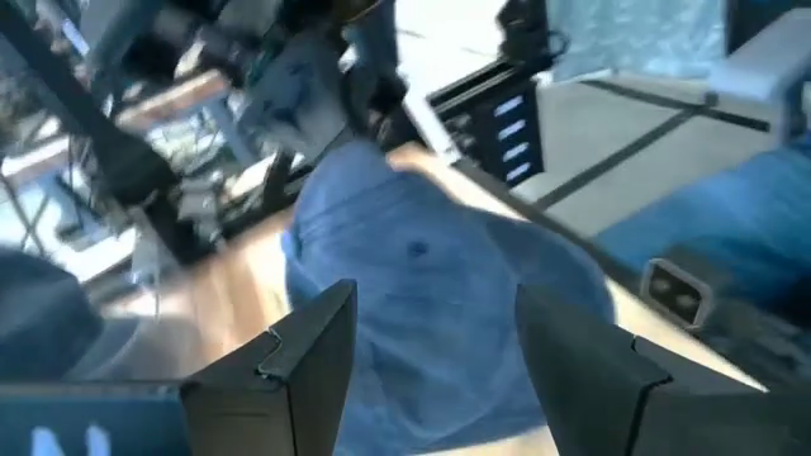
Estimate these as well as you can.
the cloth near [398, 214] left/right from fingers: 1.5 centimeters to the left.
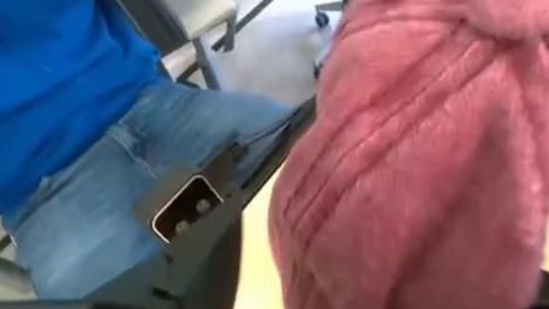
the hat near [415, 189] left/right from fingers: 1.4 centimeters to the right.
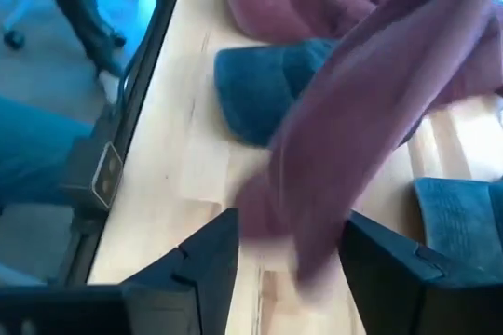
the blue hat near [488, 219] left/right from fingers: 20.8 centimeters to the right.
